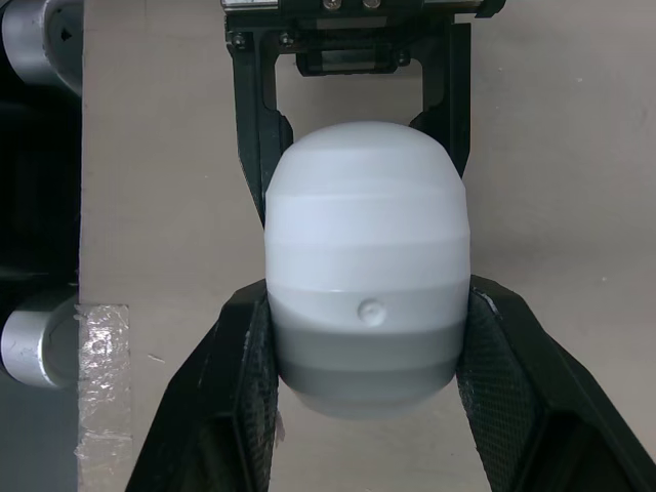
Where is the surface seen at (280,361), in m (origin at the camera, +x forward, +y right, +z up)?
(0.084, -0.011, -0.023)

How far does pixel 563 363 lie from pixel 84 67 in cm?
24.2

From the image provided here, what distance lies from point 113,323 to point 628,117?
0.275m

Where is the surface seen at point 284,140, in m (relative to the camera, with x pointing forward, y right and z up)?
(0.131, -0.016, 0.035)

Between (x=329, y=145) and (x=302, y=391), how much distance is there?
5.0cm

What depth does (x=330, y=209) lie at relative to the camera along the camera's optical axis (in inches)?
2.97

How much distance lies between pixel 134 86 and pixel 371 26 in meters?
0.142

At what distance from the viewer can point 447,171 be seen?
82 mm

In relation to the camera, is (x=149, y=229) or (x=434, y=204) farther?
(x=149, y=229)

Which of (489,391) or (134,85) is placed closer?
(489,391)

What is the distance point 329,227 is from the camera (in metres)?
0.075

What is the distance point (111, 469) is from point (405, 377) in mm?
209

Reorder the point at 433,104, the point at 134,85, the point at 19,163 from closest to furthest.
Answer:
the point at 433,104
the point at 134,85
the point at 19,163

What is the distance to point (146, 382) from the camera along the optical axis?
20.7 cm

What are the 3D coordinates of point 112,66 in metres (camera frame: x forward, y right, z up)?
(0.202, -0.112, 0.092)

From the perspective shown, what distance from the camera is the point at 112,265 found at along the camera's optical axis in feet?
0.673

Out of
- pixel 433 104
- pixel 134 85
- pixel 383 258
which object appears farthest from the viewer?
pixel 134 85

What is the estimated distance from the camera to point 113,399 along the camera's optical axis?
20.8 centimetres

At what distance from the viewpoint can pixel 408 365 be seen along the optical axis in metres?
0.076

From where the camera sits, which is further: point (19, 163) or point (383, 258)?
point (19, 163)

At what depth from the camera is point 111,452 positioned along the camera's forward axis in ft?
0.690

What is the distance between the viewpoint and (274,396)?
8.3 centimetres
